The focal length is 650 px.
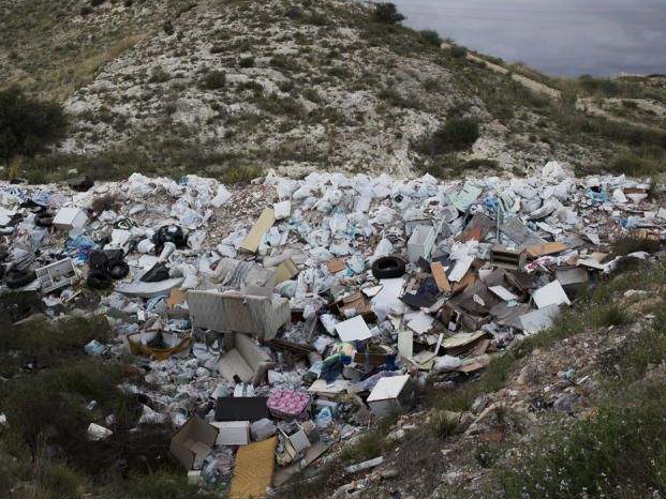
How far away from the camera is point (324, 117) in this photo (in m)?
22.1

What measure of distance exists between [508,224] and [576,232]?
0.91 meters

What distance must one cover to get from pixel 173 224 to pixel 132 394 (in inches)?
176

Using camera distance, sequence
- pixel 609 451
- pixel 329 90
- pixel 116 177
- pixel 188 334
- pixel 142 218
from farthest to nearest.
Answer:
pixel 329 90 → pixel 116 177 → pixel 142 218 → pixel 188 334 → pixel 609 451

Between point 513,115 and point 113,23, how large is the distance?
22779 mm

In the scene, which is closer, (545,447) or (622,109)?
(545,447)

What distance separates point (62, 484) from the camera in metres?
4.78

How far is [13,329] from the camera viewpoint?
7401mm

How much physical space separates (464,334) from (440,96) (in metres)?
19.3

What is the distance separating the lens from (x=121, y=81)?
914 inches

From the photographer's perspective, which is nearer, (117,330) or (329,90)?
(117,330)

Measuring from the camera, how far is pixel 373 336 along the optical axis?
7876mm

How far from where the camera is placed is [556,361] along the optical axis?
595 centimetres

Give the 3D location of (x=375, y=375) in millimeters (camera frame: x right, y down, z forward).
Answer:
(450, 1373, 7260)

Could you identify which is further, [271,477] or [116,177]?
[116,177]

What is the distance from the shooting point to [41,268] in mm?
9391

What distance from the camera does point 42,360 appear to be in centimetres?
700

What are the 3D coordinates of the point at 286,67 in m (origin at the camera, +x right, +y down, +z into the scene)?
(-1.80, -7.07, 24.77)

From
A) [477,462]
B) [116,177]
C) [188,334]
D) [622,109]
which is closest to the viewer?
[477,462]

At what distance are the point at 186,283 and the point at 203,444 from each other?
3.28 meters

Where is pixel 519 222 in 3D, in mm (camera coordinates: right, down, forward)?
(2587, -397, 9465)

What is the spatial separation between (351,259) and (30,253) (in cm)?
523

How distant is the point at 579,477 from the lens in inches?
160
